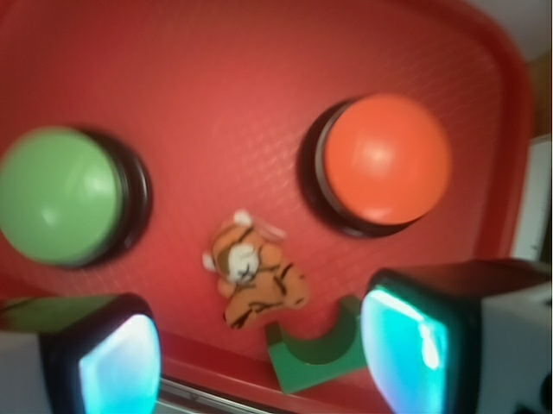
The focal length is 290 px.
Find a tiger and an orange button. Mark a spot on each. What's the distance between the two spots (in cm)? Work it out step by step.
Tiger: pixel (260, 282), depth ≈ 15.1 cm
Orange button: pixel (386, 155), depth ≈ 14.5 cm
Difference across the image ≈ 9.3 cm
Depth difference = 15.1 - 14.5 = 0.6 cm
Distance = √(difference across the image² + depth difference²) = √(9.3² + 0.6²) = 9.3 cm
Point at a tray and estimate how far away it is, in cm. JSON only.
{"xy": [216, 86], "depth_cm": 18.5}
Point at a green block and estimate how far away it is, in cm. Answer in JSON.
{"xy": [304, 364], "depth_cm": 15.1}
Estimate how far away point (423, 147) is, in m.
0.147
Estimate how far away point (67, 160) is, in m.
0.139
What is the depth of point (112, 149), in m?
0.152
